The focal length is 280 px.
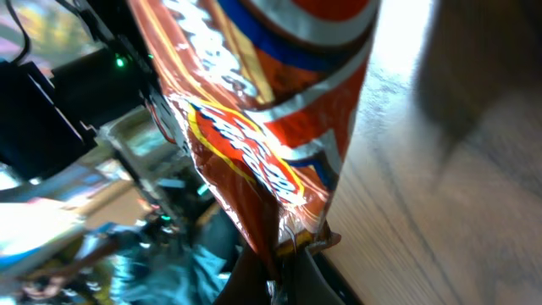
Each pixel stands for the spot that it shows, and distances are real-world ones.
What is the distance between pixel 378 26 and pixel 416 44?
0.046ft

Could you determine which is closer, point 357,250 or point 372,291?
point 357,250

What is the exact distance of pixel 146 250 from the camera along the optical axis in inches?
55.50

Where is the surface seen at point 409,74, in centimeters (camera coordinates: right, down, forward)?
(5.0, -2.7, 9.7)

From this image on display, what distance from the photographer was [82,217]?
9.910 ft

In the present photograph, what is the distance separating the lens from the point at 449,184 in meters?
0.11

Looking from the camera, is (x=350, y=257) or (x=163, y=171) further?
(x=163, y=171)

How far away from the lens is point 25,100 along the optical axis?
0.692ft

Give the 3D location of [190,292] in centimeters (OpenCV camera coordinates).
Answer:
(-41.1, 74.9, 144.7)

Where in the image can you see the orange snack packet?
(253, 127)

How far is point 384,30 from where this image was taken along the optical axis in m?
0.09

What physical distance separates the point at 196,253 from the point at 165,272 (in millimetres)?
221

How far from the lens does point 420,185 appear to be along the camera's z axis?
12.2 centimetres

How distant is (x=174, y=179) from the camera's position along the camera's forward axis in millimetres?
1397

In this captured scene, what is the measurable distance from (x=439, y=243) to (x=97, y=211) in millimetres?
3631

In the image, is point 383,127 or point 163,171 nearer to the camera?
point 383,127

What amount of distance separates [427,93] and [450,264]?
0.10m

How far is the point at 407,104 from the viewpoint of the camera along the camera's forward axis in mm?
104
